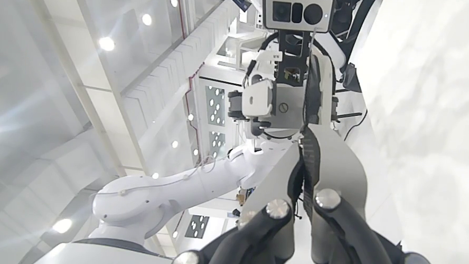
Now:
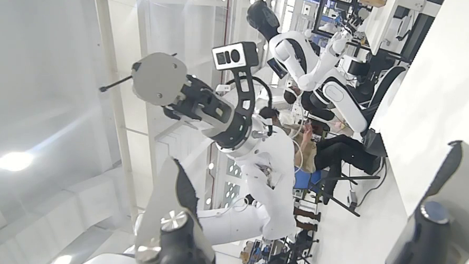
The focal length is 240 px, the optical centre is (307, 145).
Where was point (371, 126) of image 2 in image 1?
[350, 60]
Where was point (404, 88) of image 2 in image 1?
[383, 16]
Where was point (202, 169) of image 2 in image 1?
[182, 121]
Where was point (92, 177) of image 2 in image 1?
[64, 143]
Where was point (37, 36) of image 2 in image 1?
out of view
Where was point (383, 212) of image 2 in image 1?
[366, 147]
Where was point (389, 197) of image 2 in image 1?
[372, 131]
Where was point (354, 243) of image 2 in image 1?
hidden
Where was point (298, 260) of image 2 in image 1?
hidden
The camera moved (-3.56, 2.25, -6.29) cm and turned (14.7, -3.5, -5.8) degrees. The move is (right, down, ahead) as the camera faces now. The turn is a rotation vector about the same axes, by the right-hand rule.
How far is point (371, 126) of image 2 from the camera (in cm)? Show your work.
Same point in image 1: (350, 60)
Lens distortion: small
Without the rotation = (350, 60) rotated by (-14.7, 3.5, 5.8) degrees = (368, 129)
Shift in x = 368 - 371 = -3 px, too small to triangulate
Depth by eye ≈ 191.7 cm
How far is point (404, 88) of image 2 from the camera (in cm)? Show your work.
Same point in image 1: (383, 16)
Lens distortion: small
Without the rotation = (383, 16) rotated by (-14.7, 3.5, 5.8) degrees = (401, 93)
Shift in y = 93 - 88 = 5 px, too small to triangulate
Depth by eye ≈ 53.2 cm
